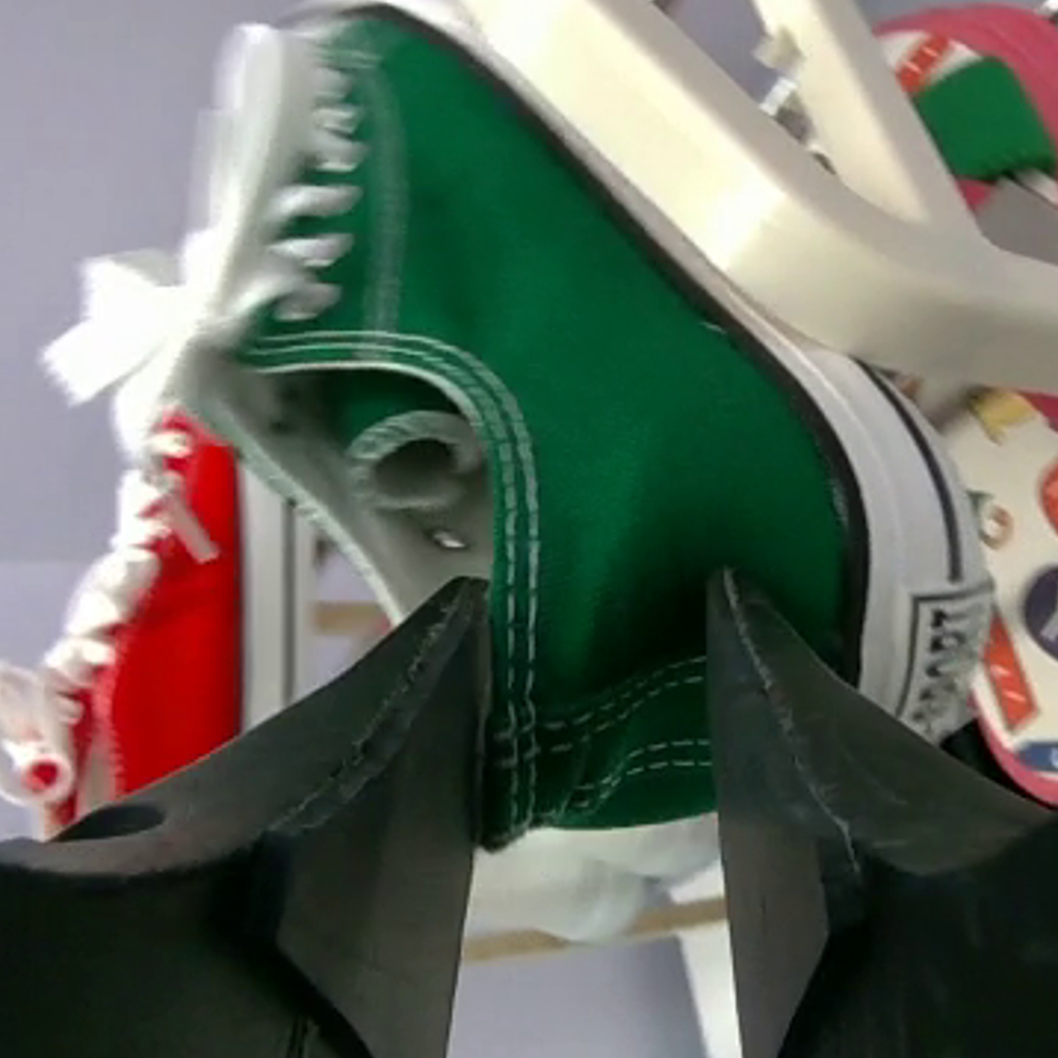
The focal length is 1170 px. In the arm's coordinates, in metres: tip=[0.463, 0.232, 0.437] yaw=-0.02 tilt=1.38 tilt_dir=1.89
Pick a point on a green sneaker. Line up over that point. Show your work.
Green sneaker: pixel (441, 329)
Where the gripper would land: (600, 605)
Gap right in the picture ≈ -0.012 m
Gap up in the picture ≈ 0.040 m
Picture right, in the arm's axes = (cos(yaw), sin(yaw)) = (cos(-0.02), sin(-0.02)) = (1.000, -0.020)
Picture up, in the arm's axes = (-sin(yaw), cos(yaw)) = (0.020, 1.000)
Move = gap right · picture right + gap up · picture up = -0.012 · (1.000, -0.020) + 0.040 · (0.020, 1.000) = (-0.011, 0.040) m
New position = tip + move = (0.463, 0.232) + (-0.011, 0.040) = (0.452, 0.272) m
Distance to move = √((-0.011)² + 0.040²) = 0.041 m
Already lined up (within 0.02 m)? 0.041 ≥ 0.02, so no
